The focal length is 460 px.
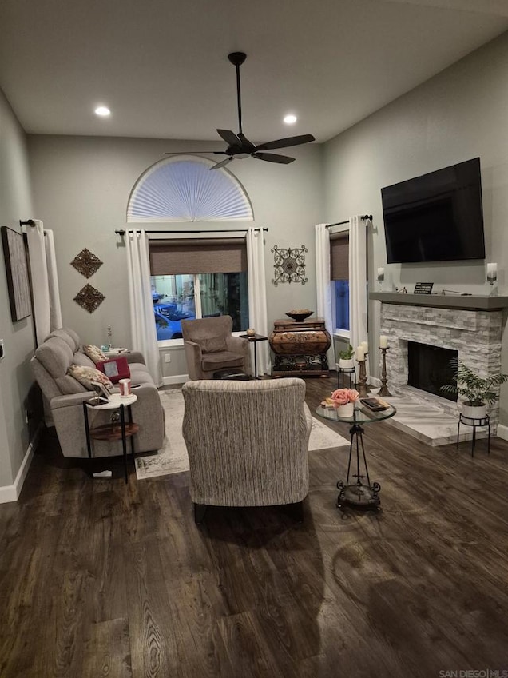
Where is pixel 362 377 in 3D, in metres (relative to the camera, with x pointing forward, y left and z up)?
(5.36, -1.25, -0.45)

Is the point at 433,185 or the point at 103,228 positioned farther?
the point at 103,228

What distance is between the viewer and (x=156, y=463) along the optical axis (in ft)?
12.9

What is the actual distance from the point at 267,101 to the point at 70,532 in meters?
4.48

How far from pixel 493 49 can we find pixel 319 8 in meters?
1.66

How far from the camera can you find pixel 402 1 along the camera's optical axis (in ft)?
9.49

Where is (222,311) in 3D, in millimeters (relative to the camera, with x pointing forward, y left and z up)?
(7177, 489, 426)

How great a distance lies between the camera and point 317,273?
699 cm

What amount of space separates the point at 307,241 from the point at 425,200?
2593mm

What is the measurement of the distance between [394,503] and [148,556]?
63.4 inches

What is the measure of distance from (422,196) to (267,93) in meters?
1.90

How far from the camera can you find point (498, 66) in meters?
3.84

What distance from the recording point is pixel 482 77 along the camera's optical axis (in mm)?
4010

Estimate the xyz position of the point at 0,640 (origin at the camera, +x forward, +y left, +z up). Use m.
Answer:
(2.06, 1.12, -1.34)

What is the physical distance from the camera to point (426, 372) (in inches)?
207

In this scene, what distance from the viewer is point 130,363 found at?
5741 millimetres

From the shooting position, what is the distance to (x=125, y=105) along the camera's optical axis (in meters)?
4.93

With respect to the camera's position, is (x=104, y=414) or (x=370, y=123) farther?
(x=370, y=123)

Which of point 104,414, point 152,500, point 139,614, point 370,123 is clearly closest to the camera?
point 139,614

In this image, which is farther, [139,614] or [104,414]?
[104,414]

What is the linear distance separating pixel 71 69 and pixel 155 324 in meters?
3.28

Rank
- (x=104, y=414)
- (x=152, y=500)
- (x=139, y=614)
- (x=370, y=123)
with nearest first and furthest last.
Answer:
(x=139, y=614) < (x=152, y=500) < (x=104, y=414) < (x=370, y=123)

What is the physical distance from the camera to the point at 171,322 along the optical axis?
6912 millimetres
